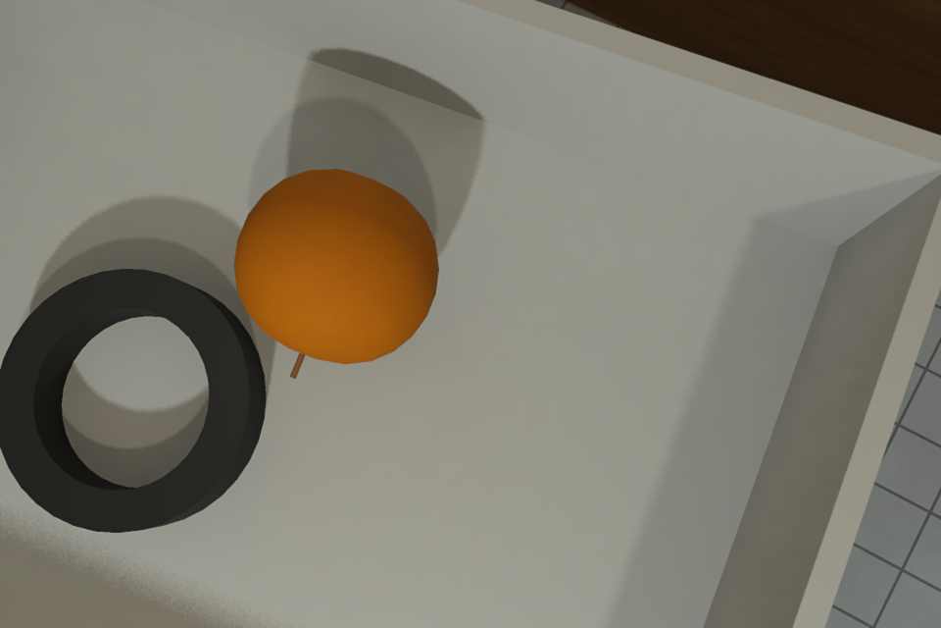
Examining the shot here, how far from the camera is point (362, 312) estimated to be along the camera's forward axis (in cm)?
35.3

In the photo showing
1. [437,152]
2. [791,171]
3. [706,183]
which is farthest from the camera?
[437,152]

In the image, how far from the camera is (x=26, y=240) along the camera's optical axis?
442 mm

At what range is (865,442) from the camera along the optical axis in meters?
0.288

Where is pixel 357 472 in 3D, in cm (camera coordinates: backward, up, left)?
(-41.5, -6.8, 4.9)

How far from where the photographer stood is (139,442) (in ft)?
1.394

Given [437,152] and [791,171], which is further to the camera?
[437,152]

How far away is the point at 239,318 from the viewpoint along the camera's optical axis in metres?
0.429

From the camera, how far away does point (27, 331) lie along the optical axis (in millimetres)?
411

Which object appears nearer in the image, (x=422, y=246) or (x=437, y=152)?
(x=422, y=246)

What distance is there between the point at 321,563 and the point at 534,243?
0.166 m

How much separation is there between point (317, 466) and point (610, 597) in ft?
0.446

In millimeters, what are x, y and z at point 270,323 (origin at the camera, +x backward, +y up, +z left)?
(-363, -4, 76)

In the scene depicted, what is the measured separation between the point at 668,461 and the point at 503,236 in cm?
12.0

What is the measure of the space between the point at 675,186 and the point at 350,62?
153 millimetres

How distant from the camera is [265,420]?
0.422 metres

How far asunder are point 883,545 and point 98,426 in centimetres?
34.0

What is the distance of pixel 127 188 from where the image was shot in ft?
1.449

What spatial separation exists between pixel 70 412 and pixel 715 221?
0.297m

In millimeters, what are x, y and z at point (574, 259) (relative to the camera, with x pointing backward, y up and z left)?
(-421, 24, -46)

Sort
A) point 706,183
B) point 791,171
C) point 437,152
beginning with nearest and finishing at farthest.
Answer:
point 791,171 → point 706,183 → point 437,152

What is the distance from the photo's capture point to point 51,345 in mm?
409

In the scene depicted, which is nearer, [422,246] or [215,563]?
[422,246]
